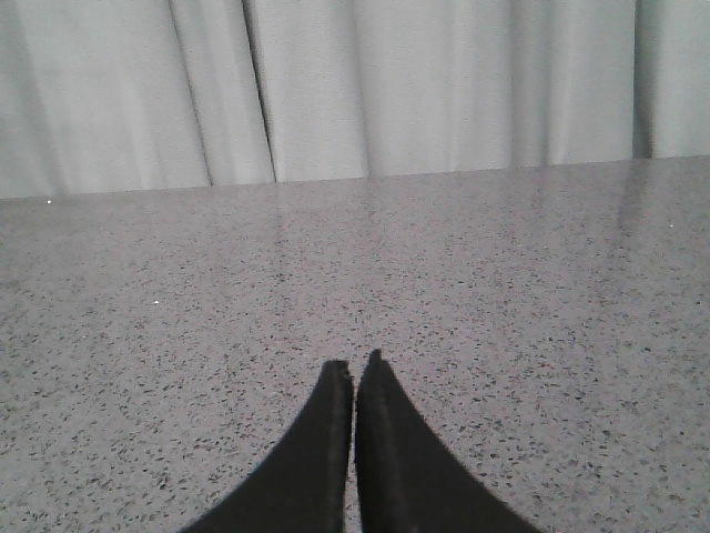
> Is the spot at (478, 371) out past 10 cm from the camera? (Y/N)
Y.
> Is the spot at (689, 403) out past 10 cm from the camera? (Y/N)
Y.
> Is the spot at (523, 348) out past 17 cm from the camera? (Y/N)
Y.
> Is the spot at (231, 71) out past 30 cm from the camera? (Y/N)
Y.
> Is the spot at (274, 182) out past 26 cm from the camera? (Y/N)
Y.
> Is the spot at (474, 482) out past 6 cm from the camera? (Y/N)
Y.
